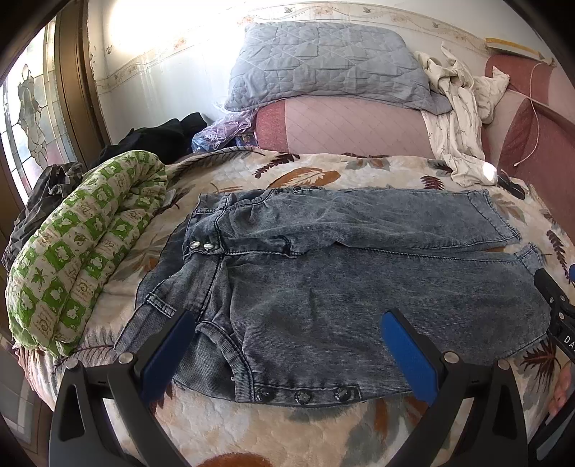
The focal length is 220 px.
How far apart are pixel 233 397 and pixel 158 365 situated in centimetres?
11.6

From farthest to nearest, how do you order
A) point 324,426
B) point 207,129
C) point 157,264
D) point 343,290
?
point 207,129, point 157,264, point 343,290, point 324,426

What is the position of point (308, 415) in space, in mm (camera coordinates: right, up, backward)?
(19, -143, -148)

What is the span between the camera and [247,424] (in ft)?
0.472

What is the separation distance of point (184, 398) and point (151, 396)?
0.479 feet

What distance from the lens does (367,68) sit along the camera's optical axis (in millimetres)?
409

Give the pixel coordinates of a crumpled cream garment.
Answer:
(460, 119)

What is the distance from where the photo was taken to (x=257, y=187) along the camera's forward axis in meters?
0.465

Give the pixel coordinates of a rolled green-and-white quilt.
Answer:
(83, 244)

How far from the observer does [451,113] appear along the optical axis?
0.430m

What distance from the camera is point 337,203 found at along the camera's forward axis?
0.342 m

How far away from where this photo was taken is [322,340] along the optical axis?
0.187 m

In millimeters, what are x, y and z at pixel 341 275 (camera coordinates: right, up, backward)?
(64, -33, -254)

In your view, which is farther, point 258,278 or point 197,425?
point 258,278

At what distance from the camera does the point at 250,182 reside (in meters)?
0.491

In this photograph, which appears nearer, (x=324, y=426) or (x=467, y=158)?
(x=324, y=426)

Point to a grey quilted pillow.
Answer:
(323,65)

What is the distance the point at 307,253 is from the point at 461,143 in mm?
592

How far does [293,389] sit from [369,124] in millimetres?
621

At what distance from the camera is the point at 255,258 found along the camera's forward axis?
0.286 metres

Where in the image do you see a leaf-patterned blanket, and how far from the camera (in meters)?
(252, 424), 0.144 meters
